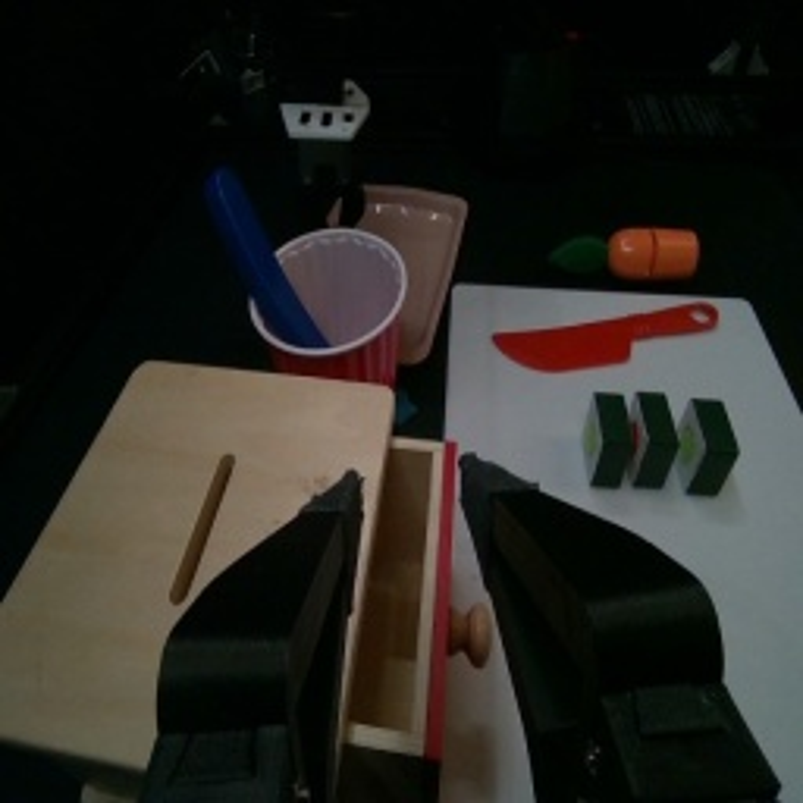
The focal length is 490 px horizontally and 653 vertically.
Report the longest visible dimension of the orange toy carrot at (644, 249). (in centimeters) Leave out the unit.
12.8
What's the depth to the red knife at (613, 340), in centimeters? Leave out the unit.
40.8
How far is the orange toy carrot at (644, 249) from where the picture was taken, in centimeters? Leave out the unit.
43.2
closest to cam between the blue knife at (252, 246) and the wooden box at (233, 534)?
wooden box
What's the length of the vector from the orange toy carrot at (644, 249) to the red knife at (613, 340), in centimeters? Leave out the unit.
7.9
